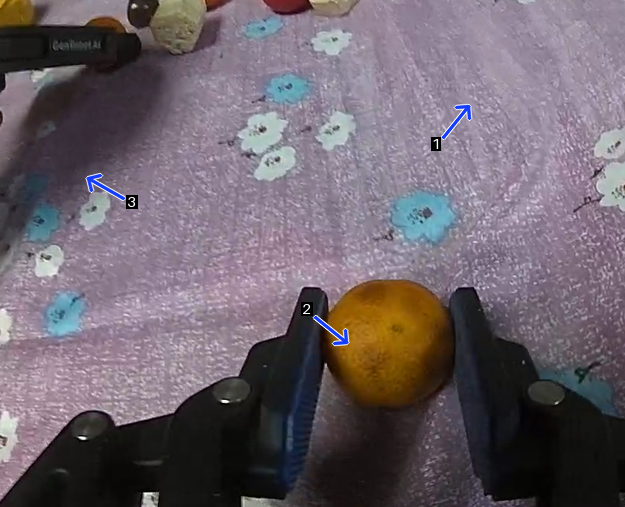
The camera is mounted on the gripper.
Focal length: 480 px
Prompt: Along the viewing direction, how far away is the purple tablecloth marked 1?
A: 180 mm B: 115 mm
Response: A: 180 mm

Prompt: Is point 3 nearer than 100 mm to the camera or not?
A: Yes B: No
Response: B: No

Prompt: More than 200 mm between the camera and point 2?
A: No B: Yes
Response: A: No

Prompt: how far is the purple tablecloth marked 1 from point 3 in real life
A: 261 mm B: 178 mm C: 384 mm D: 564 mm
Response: B: 178 mm

